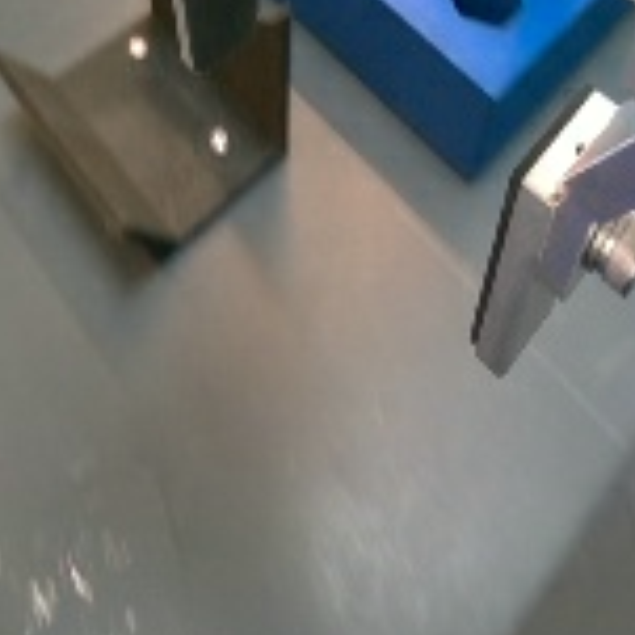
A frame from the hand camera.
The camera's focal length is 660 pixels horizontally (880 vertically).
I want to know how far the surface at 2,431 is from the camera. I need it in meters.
0.292 meters

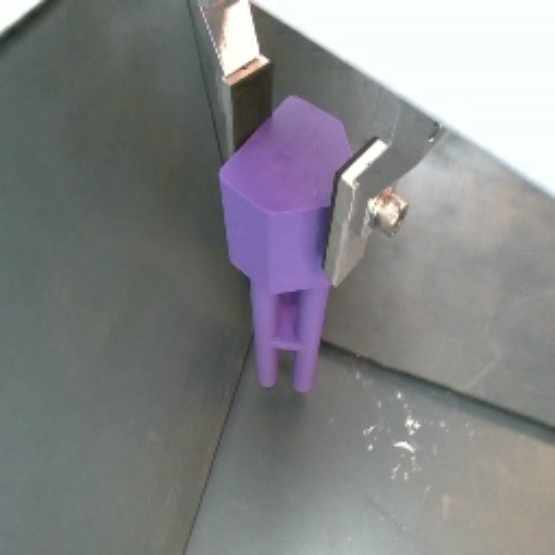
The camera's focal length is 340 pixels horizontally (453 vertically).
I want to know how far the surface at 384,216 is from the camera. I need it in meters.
0.114 meters

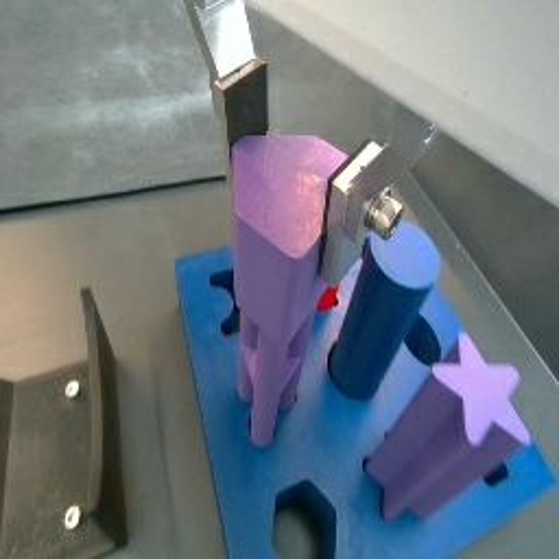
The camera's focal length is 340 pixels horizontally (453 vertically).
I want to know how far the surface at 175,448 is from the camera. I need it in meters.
0.272 meters

